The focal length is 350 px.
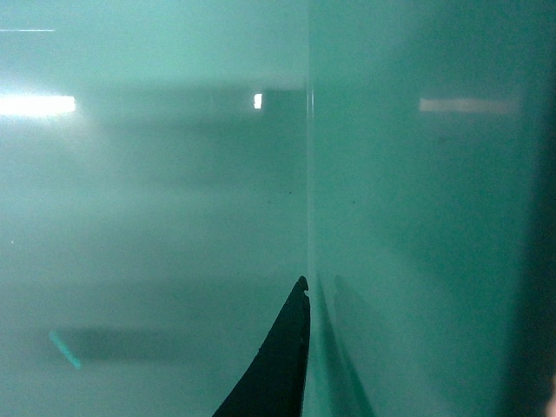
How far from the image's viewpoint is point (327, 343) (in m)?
0.077

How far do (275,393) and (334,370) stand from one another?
0.51 inches

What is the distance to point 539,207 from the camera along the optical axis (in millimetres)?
41

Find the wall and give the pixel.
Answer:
(391, 218)

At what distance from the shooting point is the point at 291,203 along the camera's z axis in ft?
0.396

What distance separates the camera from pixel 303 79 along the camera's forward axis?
4.38 inches

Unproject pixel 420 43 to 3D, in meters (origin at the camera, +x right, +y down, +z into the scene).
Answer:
(0.021, -0.027, 0.053)

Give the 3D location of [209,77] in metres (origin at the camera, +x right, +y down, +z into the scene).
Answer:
(-0.024, -0.045, 0.112)

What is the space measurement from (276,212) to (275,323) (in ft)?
0.156

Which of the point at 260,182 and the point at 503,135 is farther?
the point at 260,182

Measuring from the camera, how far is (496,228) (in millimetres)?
45

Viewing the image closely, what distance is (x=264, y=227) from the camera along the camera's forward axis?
0.123 m

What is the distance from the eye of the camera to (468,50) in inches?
1.68

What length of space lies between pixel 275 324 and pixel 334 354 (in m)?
0.015

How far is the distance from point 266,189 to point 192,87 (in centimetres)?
4.1

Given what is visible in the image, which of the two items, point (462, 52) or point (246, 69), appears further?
point (246, 69)

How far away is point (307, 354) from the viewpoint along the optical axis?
7.4cm

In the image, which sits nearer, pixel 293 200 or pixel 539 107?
pixel 539 107
